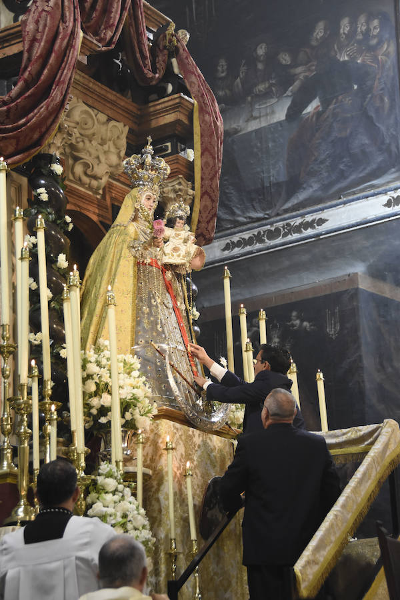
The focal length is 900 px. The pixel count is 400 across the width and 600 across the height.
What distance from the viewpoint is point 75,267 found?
16.2ft

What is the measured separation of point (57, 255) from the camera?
577 cm

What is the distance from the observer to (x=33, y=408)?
426 cm

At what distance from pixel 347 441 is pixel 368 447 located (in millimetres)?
152

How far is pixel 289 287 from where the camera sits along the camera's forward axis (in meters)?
11.6

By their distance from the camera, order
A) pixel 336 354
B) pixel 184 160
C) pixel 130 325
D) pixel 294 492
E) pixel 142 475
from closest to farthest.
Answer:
pixel 294 492, pixel 142 475, pixel 130 325, pixel 184 160, pixel 336 354

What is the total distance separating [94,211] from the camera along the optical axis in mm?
6957

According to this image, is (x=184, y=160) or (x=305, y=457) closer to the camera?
(x=305, y=457)

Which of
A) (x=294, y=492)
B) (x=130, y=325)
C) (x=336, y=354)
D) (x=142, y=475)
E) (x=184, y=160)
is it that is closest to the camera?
(x=294, y=492)

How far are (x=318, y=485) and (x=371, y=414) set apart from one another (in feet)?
21.7

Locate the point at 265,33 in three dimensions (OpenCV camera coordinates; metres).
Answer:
(0.89, -3.67, 12.33)

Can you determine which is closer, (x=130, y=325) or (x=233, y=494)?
(x=233, y=494)

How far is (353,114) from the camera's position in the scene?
11672mm

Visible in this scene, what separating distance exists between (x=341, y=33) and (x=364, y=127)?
1.35 meters

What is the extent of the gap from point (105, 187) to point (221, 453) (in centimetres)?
243

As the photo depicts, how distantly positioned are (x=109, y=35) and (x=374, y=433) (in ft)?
11.5

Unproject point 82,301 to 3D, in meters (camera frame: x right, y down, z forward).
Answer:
(-0.79, 0.01, 6.04)

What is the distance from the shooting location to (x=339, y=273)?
1122 centimetres

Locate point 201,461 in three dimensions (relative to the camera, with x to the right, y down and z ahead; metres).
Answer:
(0.01, 1.01, 5.61)

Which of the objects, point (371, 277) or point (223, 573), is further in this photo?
point (371, 277)

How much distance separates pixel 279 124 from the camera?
12305mm

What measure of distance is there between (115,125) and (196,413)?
8.51 feet

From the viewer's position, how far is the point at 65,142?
6531mm
